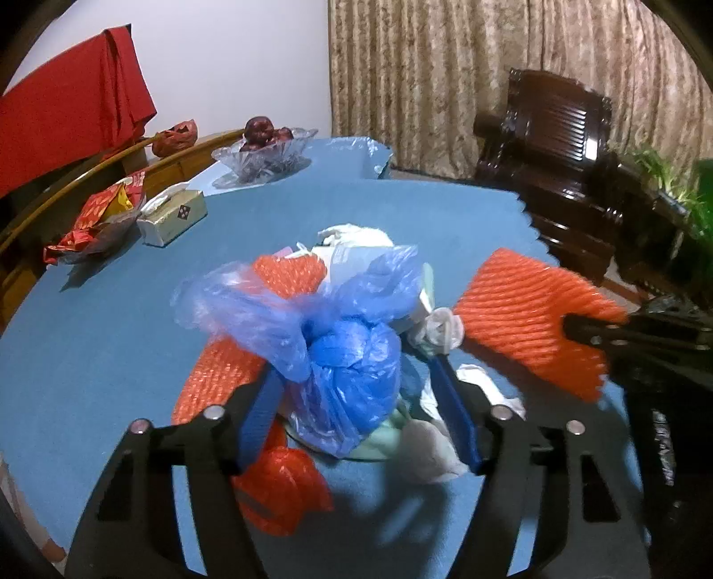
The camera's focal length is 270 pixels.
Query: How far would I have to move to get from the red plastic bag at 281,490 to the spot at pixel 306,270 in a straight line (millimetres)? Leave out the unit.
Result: 119
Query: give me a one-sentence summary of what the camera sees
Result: A gripper reaches over a table strewn with plastic bags and orange textured material, with a glass fruit bowl, a dark wooden chair and curtains behind.
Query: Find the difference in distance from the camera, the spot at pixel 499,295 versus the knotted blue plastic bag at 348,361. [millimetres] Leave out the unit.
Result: 74
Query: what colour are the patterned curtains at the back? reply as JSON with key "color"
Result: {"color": "beige"}
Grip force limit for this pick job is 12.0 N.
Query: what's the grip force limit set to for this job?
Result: 12.0 N
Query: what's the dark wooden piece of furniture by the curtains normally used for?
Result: sitting on
